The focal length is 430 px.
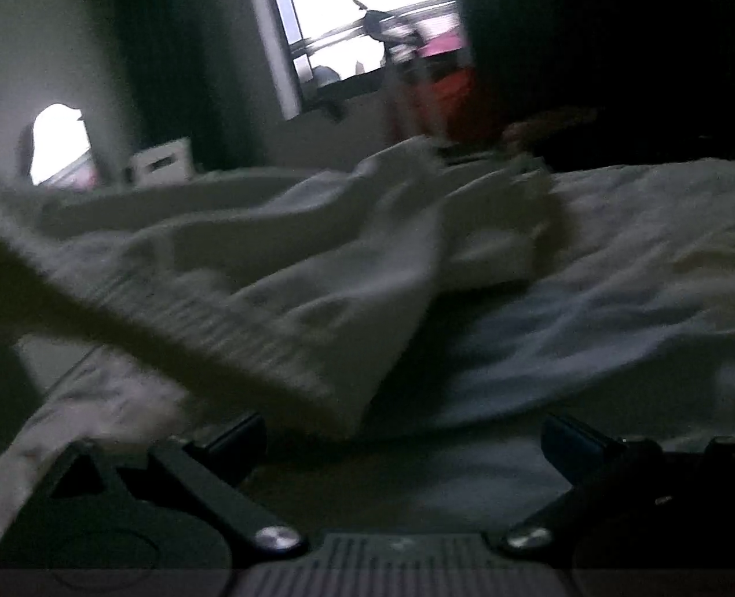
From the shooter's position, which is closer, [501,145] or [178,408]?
[178,408]

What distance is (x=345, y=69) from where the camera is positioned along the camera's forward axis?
69.04 inches

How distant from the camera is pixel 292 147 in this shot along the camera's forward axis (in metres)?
1.840

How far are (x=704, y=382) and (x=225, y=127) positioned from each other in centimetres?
204.0

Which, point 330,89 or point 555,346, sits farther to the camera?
point 330,89

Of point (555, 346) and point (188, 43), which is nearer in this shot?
point (555, 346)

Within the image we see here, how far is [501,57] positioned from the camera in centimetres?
126.0

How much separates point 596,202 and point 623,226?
8.4 centimetres

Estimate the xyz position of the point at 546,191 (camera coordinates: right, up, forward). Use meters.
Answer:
(0.218, 0.135, 0.488)

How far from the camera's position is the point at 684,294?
9.66 inches

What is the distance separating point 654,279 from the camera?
27.7 cm

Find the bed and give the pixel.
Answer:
(687, 277)

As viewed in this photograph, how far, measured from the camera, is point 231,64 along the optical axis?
5.556 ft

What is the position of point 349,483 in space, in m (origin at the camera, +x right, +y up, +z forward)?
(-0.010, -0.093, 0.202)

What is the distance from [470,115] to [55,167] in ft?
5.330

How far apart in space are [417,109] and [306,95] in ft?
2.583

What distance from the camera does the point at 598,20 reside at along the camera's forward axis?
1.048 meters

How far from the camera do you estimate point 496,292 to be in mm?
334
